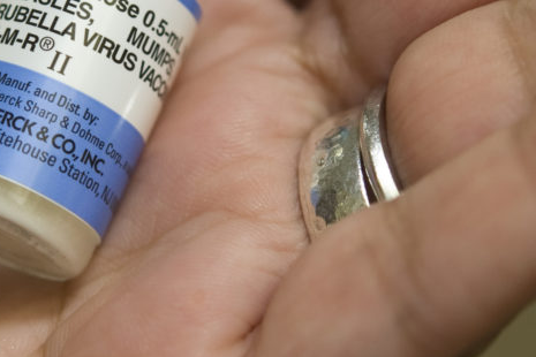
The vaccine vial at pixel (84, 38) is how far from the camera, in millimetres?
109
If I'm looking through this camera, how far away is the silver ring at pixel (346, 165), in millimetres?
107
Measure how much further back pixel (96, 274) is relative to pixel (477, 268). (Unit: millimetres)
21
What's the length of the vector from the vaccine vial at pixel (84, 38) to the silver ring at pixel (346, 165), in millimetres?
22
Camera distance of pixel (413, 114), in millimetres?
103
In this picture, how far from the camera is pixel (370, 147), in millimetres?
107
